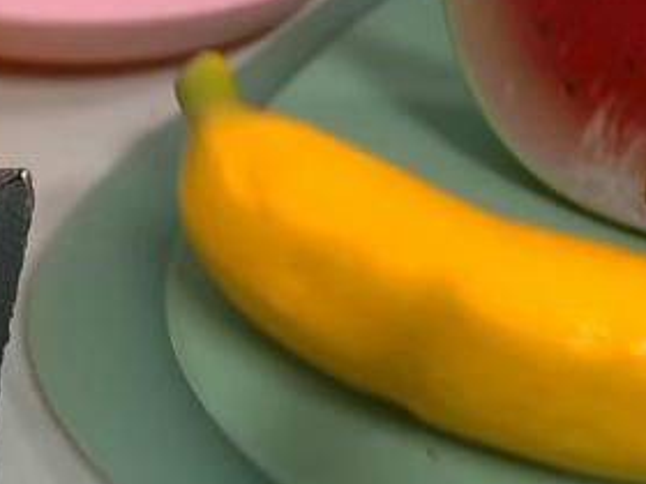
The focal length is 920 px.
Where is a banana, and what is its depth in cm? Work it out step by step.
Location: (446, 300)
Edge pixels: (401, 408), (489, 215)
Size in the image = sqrt((489 - 401)^2 + (408 - 215)^2) = 212 px
Physical size ≈ 3.7 cm
Distance from the camera = focal length * physical size / size in the image = 920 * 3.7 / 212 = 16.1 cm
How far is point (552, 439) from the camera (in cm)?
14.5
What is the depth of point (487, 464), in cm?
15.2
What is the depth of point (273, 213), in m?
0.161
